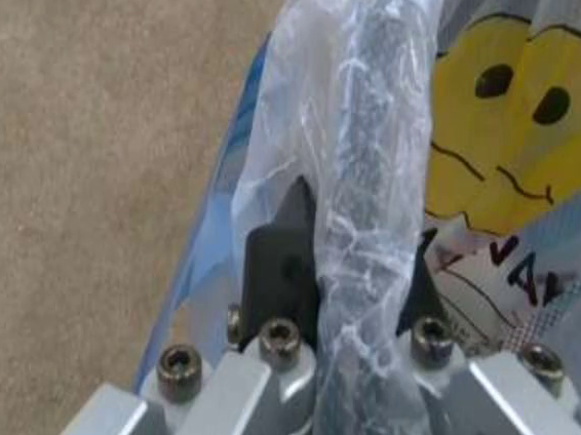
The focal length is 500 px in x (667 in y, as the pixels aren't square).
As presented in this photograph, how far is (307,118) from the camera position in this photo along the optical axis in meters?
0.128

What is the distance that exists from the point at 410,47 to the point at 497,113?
4.27 inches

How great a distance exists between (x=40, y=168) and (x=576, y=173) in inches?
19.02

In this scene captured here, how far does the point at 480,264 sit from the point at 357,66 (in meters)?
0.172

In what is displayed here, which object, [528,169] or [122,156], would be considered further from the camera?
[122,156]

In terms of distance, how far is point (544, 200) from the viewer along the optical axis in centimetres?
21.5

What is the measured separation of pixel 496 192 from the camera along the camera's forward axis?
22.1cm

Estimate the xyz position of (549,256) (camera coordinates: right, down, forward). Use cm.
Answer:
(11.7, 1.3, 22.9)

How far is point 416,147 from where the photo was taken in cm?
10.3

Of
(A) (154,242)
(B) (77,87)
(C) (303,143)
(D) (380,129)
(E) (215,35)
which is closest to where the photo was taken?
(D) (380,129)

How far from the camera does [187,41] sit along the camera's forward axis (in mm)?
631

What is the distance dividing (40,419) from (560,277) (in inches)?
14.96

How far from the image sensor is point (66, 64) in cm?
58.3

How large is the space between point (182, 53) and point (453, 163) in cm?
47.4

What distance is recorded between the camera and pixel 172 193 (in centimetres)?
52.0

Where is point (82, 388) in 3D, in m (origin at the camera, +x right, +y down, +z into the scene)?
(-0.174, 0.108, 0.415)

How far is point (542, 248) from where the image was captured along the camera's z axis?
0.228 m

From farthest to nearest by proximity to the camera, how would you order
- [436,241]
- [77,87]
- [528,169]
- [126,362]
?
1. [77,87]
2. [126,362]
3. [436,241]
4. [528,169]

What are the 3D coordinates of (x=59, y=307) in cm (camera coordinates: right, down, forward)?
(-20.7, 6.1, 44.4)

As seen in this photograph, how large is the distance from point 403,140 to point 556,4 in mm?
98

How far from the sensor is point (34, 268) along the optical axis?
45.9 cm

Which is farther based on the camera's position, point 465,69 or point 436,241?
point 436,241

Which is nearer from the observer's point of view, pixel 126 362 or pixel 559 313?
pixel 559 313
